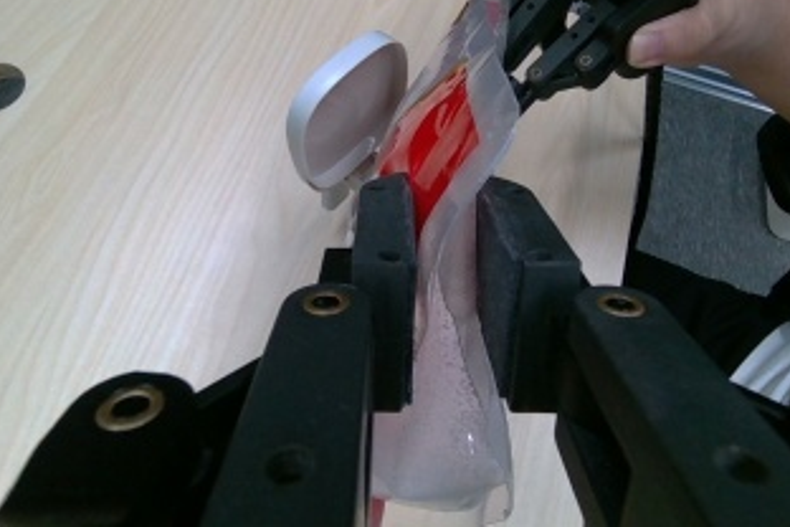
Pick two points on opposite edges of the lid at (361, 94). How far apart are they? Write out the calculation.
Actual size ≈ 7.6 cm
Endpoints: (298, 172), (401, 47)
Size in the image = √((401 − 298)² + (172 − 47)²) = 162 px
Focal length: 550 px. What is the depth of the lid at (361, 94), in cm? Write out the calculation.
Depth = focal length × actual size ÷ size in the image = 550 × 7.6 ÷ 162 = 25.8 cm
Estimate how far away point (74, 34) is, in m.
0.46
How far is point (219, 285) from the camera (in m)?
0.38
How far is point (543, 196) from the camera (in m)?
0.42
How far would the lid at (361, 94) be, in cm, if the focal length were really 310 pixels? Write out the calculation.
Depth = focal length × actual size ÷ size in the image = 310 × 7.6 ÷ 162 = 14.5 cm
